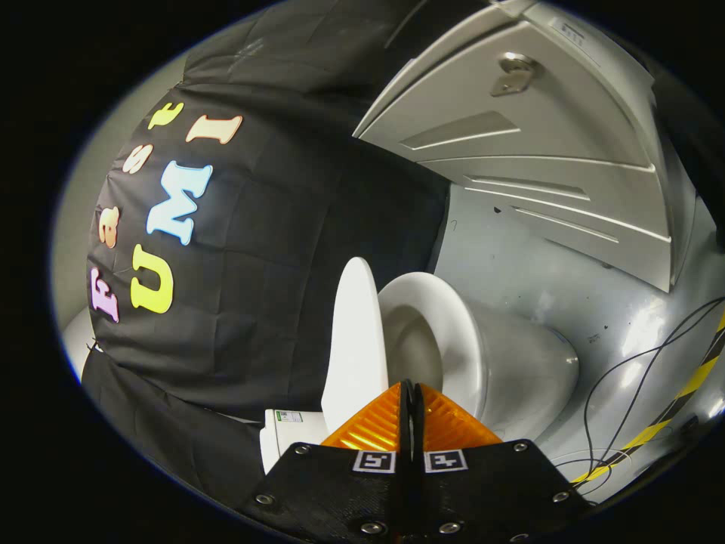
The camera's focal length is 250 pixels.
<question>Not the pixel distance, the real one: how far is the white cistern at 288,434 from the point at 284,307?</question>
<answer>25.3 inches</answer>
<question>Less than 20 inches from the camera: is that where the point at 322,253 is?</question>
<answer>nope</answer>
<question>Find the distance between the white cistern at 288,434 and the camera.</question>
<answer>15.1 inches</answer>
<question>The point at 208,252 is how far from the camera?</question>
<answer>34.7 inches</answer>
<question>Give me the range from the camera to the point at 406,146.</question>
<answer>11.9 inches</answer>
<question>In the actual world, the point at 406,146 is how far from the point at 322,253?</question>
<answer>28.4 inches</answer>
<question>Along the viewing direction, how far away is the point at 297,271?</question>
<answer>38.1 inches</answer>
